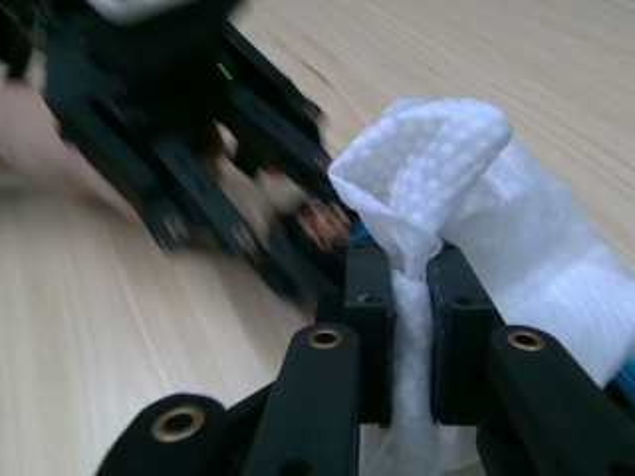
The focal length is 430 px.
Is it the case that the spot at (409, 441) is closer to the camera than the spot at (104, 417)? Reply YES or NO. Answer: YES
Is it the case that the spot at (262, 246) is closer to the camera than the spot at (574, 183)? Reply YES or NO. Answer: YES
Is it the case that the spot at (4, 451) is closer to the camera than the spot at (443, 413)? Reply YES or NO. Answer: NO
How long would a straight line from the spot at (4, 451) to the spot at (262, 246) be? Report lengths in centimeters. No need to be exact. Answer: about 13 cm
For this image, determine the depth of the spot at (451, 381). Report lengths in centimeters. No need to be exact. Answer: about 7 cm
